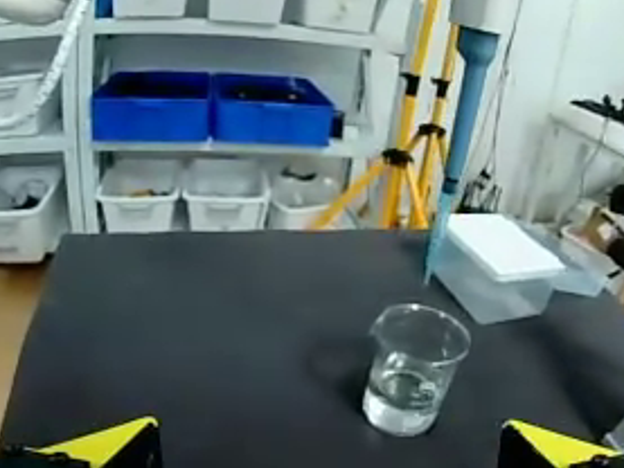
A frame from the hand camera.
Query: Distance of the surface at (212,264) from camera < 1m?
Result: Yes.
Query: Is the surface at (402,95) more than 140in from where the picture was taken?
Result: No.
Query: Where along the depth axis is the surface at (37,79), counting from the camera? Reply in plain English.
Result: The distance between the lens and the surface at (37,79) is 1405mm.
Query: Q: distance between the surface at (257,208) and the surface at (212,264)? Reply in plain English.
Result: The distance from the surface at (257,208) to the surface at (212,264) is 1233mm.
